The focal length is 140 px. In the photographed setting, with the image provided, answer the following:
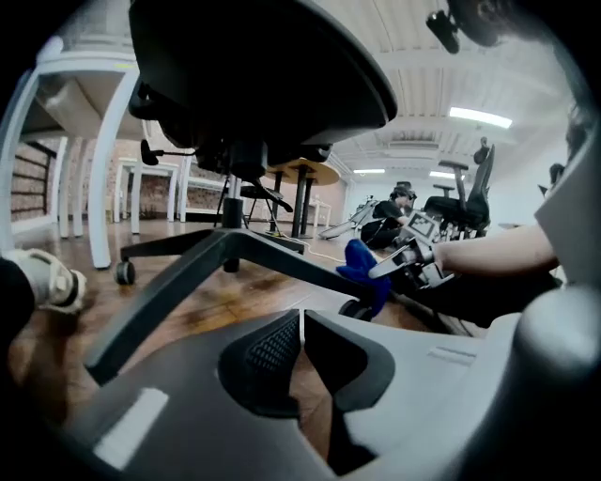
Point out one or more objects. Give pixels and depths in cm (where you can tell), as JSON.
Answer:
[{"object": "small caster", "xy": [123, 271]}, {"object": "round wooden table", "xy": [302, 175], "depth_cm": 138.8}]

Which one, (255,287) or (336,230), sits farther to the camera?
(336,230)

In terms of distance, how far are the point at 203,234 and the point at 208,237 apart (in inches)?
2.60

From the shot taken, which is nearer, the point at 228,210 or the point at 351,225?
the point at 228,210

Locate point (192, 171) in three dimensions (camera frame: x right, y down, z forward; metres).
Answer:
(-1.861, -1.191, 1.960)

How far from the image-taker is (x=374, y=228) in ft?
4.686

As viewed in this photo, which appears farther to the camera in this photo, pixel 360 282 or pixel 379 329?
pixel 360 282

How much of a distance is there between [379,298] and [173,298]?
0.348m

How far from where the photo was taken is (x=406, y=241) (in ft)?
0.830

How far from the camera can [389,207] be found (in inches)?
51.68

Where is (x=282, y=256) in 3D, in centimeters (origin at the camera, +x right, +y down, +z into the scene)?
(-3.7, 3.4, 28.2)

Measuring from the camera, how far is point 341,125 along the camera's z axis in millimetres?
240

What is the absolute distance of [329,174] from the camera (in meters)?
1.425

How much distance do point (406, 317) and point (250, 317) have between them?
0.384 metres

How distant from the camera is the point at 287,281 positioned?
459 mm

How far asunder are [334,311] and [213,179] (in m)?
2.923

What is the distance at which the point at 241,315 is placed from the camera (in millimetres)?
268

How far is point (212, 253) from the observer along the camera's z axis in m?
0.227
